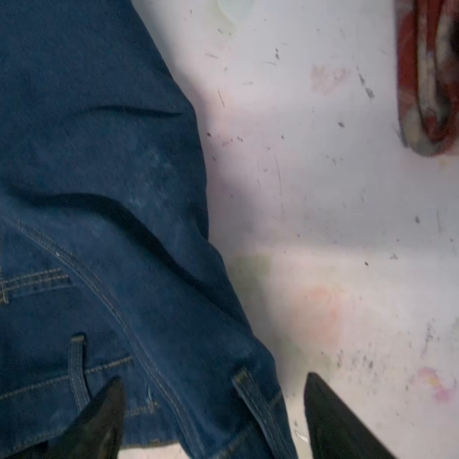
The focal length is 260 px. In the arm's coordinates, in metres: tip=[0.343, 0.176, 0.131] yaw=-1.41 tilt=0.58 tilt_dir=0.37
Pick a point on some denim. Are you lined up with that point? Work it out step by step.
Denim: at (59, 179)
Spot straight below the gripper: (227, 320)
Error right in the picture ≈ -0.118 m
Error up in the picture ≈ 0.100 m
Picture right, in the arm's axes = (cos(yaw), sin(yaw)) = (cos(-1.41), sin(-1.41)) = (0.160, -0.987)
Picture up, in the arm's axes = (-sin(yaw), cos(yaw)) = (0.987, 0.160)
Move = error right × picture right + error up × picture up = -0.118 × (0.160, -0.987) + 0.100 × (0.987, 0.160) = (0.080, 0.132) m
Goal = tip + move = (0.343, 0.176) + (0.080, 0.132) = (0.423, 0.308) m
Distance to move = √(0.080² + 0.132²) = 0.154 m
Lined up (within 0.02 m)? 0.154 ≥ 0.02, so no
